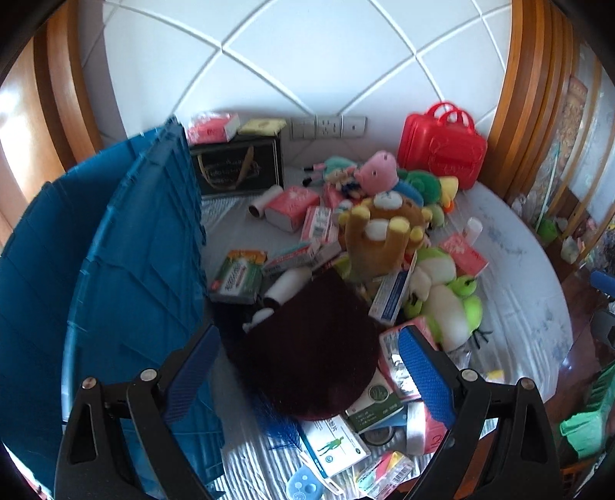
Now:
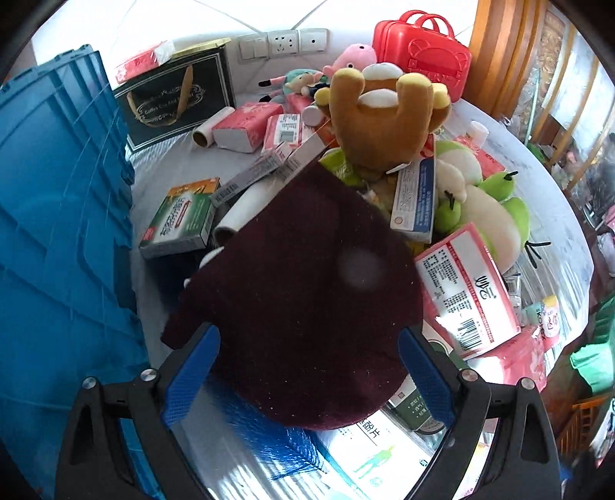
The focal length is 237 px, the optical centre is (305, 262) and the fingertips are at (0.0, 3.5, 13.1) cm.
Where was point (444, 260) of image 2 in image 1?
[395, 339]
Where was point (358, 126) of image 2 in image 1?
[360, 247]
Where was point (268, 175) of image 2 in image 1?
[301, 265]
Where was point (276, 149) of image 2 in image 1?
[309, 245]
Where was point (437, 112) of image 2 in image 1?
[413, 243]
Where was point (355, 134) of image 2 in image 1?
[358, 252]
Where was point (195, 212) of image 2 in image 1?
[250, 278]
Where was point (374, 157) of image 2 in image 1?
[367, 270]
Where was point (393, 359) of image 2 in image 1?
[351, 387]
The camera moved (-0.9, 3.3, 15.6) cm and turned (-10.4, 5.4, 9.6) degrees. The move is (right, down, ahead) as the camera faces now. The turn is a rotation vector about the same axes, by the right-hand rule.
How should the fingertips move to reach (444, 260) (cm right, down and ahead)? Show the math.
Same point in image 1: (395, 339)
Lens distortion: large, but it has little effect on this depth
With the camera's turn undone = (395, 339) rotated by (10.4, -5.4, -9.6) degrees = (375, 279)
Parallax in x = 375 - 444 = -69 px
Pixels from centre = 375 - 305 = 70 px
Depth = (focal length · move right - pixels from centre · move ahead) / parallax = (237 · (-0.9) - 70 · 15.6) / (-69) = (-213.3 - 1092) / (-69) = -1305.3 / (-69) = 18.9 cm
Right of the camera ≈ 12.7 cm
Down from the camera ≈ -0.1 cm
From the fingertips = (right, down, depth) - fingertips = (12.7, -0.1, 18.9) - (0.0, 3.5, 13.1) = (12.7, -3.6, 5.8) cm
Between the fingers? no
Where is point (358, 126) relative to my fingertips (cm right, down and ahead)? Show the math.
Same point in image 1: (360, 247)
Lens distortion: too large to triangulate
Estimated depth ≈ 18.5 cm
Right of the camera ≈ 4.7 cm
Down from the camera ≈ -12.2 cm
From the fingertips = (right, down, depth) - fingertips = (4.7, -12.2, 18.5) - (0.0, 3.5, 13.1) = (4.7, -15.7, 5.4) cm
Between the fingers? no
